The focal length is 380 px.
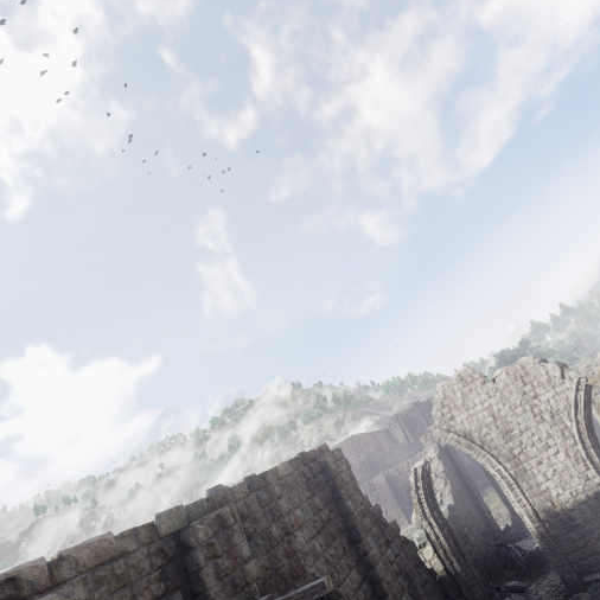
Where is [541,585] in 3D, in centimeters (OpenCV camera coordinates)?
(921, 1092, 1377)

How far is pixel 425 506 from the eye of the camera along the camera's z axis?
552 inches

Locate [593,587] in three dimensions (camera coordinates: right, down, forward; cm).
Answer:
(893, 880, 1090)

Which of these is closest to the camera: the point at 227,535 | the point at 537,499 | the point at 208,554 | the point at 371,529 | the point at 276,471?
the point at 208,554

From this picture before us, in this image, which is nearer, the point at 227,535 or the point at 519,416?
the point at 227,535

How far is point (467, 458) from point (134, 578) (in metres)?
48.2

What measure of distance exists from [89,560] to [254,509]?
3.76m

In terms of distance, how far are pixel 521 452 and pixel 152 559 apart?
39.4ft

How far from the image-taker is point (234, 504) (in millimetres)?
8160

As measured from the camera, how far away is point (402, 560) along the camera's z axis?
12301mm

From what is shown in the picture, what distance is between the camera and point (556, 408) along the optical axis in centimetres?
1241

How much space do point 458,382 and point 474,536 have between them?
9.86m

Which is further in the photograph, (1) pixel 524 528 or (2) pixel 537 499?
(1) pixel 524 528

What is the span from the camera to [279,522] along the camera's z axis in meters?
9.23

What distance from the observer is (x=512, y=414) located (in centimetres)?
1306

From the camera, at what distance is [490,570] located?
56.3 feet

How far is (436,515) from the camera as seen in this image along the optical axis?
1397cm

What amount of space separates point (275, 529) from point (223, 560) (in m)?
2.08

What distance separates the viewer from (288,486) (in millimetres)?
10229

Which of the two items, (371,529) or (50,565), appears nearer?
(50,565)

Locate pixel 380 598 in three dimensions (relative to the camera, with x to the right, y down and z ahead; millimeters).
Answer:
(2237, 8249, 10228)

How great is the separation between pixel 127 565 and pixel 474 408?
12.0m

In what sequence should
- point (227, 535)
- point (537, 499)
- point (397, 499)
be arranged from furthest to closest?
point (397, 499)
point (537, 499)
point (227, 535)
